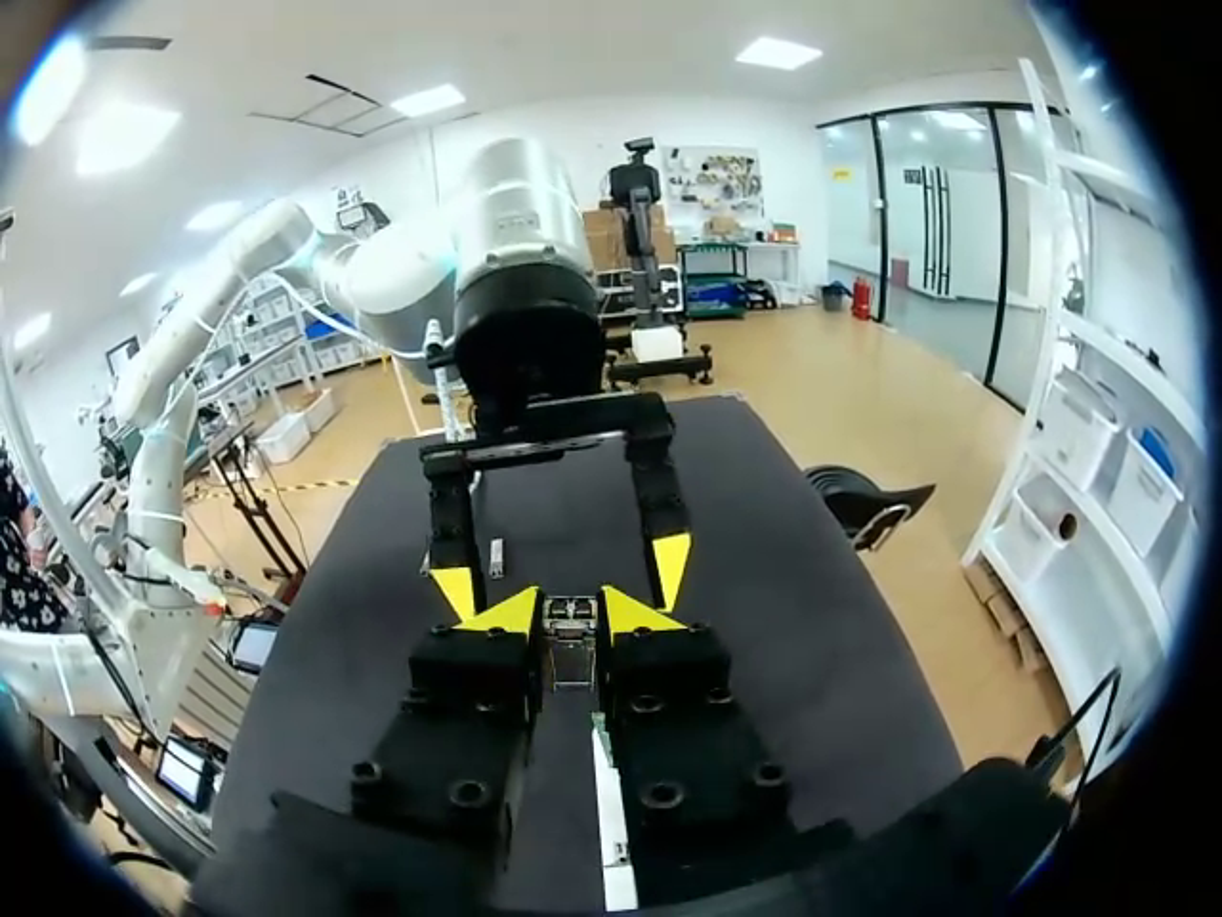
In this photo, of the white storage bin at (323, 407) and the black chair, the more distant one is the white storage bin.
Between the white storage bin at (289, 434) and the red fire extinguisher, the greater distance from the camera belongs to the red fire extinguisher.
